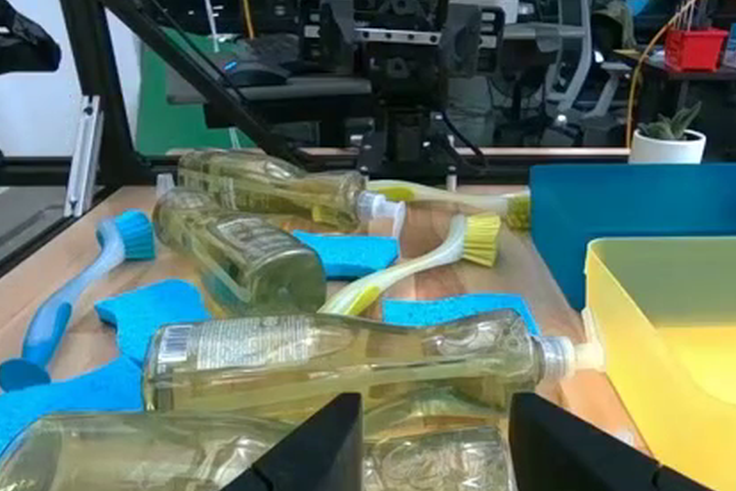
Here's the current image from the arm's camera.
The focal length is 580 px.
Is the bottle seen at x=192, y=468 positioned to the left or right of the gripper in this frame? left
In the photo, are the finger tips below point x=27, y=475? no
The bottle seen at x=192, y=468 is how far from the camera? 197 mm
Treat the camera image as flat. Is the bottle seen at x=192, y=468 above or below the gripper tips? below
